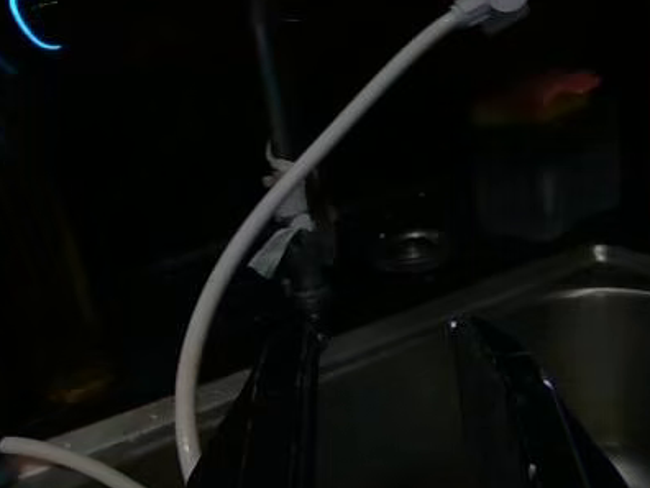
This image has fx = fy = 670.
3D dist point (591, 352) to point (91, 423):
405 millimetres
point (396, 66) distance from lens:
412 millimetres
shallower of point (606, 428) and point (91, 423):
Point (91, 423)
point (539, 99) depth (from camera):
537 millimetres
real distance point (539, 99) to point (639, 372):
242 millimetres
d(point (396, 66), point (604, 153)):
287 millimetres
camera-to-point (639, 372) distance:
548 millimetres
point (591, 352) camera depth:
560 millimetres
